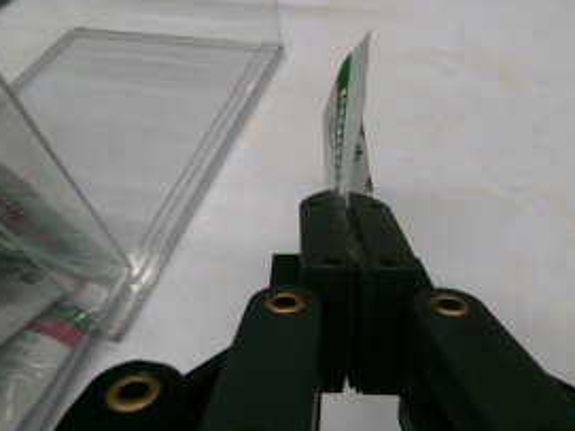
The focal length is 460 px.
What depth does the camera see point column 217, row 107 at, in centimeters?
24.5 centimeters

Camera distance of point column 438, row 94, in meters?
0.233 meters

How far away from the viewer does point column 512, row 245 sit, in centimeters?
17.3 centimeters

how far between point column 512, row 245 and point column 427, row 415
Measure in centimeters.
12.2 centimeters

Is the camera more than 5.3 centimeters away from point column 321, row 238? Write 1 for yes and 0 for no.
1

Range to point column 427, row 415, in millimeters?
72 millimeters

